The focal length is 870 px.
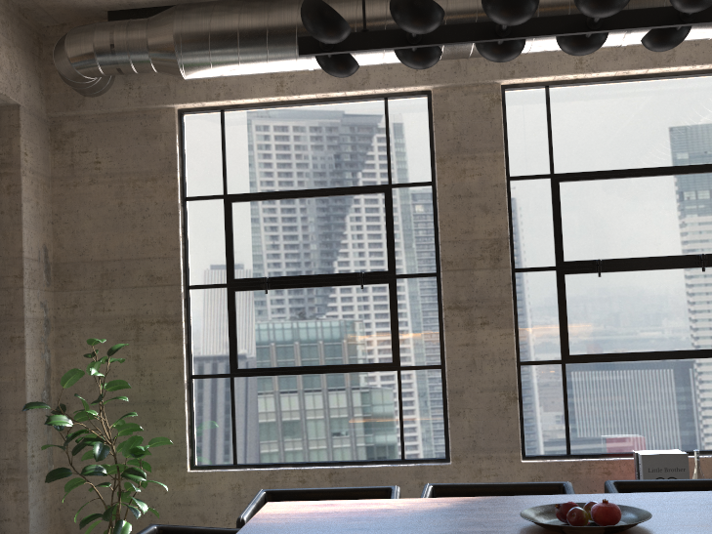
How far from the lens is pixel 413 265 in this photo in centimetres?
592

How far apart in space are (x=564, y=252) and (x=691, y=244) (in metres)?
0.82

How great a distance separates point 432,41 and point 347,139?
9.40 ft

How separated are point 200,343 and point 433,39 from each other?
339 centimetres

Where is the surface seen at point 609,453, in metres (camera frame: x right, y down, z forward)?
(1.66, 1.22, 5.69)

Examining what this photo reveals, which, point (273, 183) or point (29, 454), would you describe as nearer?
point (29, 454)

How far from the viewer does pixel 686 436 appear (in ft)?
18.6

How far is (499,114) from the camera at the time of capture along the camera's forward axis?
19.3ft

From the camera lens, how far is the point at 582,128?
592 cm

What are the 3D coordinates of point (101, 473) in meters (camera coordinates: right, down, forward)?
(-1.59, 1.29, 5.30)

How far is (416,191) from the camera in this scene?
5964 mm

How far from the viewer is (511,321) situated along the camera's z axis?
227 inches

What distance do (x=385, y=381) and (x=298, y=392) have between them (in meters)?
0.60

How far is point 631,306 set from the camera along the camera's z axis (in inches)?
228

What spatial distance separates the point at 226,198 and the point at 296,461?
6.18 ft

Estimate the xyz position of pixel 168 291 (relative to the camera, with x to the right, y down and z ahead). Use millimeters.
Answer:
(-1299, 169, 5960)

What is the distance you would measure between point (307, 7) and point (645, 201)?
357cm

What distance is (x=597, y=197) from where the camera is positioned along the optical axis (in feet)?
19.3

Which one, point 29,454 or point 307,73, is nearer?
point 29,454

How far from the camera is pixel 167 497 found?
5.83 metres
